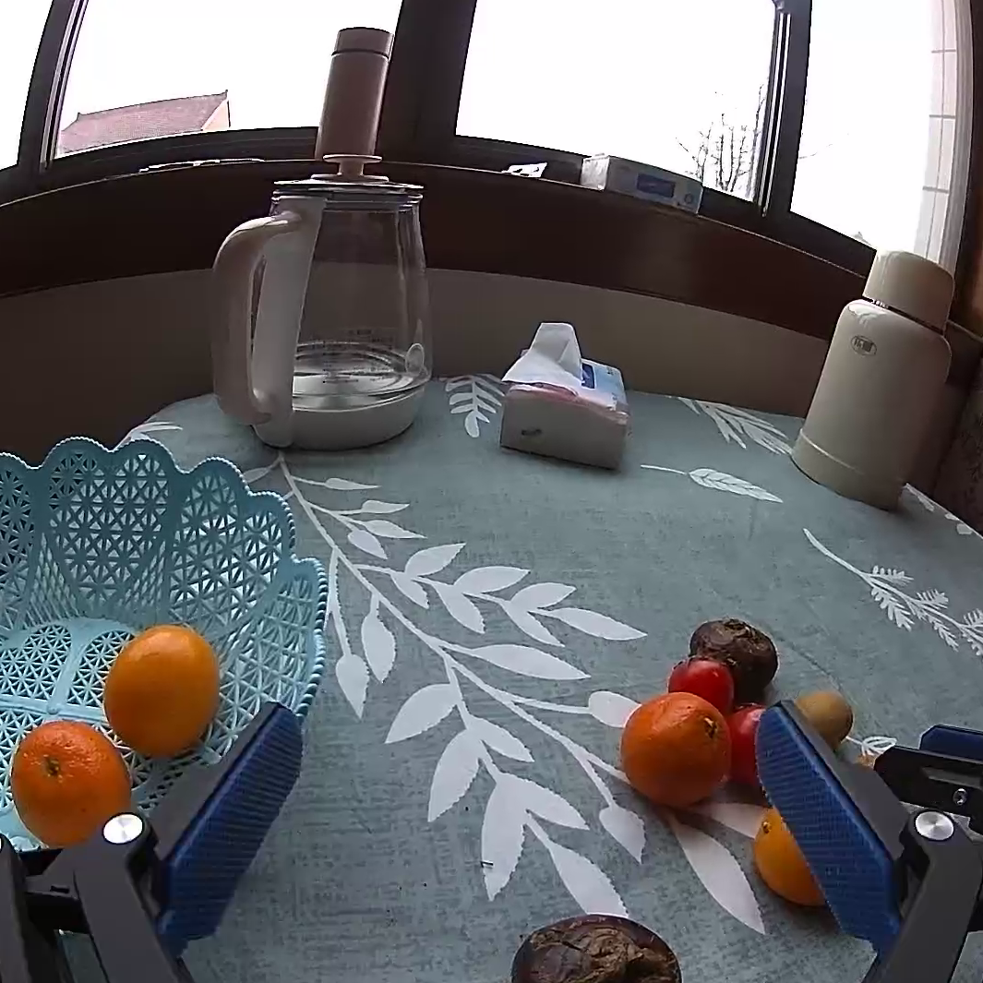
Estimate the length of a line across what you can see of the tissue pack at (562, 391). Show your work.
True size: about 9.3 cm
Edges: (503, 379), (627, 405)
Size in the image = sqrt((627 - 503)^2 + (405 - 379)^2) = 127 px
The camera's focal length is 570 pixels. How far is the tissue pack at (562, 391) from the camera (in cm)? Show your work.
Depth = focal length * true size / size in the image = 570 * 9.3 / 127 = 41.7 cm
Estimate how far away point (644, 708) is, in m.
0.19
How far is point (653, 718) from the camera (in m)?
0.18
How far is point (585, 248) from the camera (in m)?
0.58
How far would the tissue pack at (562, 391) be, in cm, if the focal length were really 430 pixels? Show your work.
Depth = focal length * true size / size in the image = 430 * 9.3 / 127 = 31.5 cm
